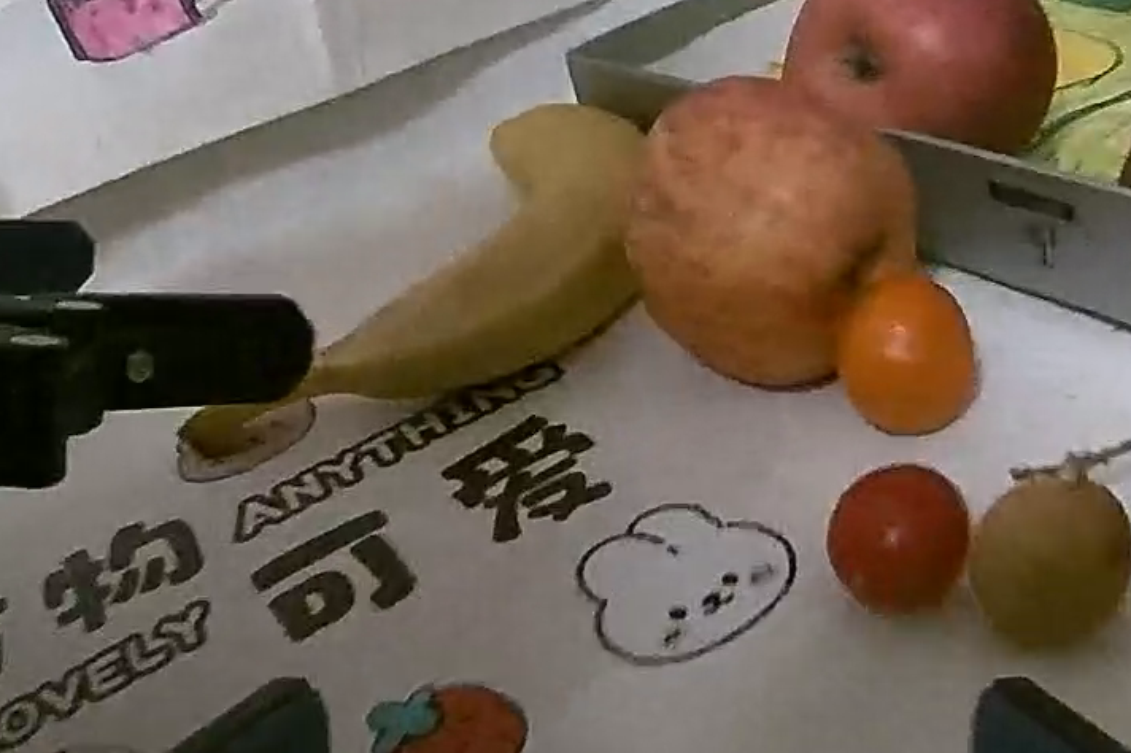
1. I'm curious how wide the apple at x=764, y=207 is. Use cm. Roughly is fine. Don't use digits.
five centimetres
2. What's the camera's distance to the cherry tomato at x=896, y=523 in cm? Roughly is fine. Don't use digits.
twenty centimetres
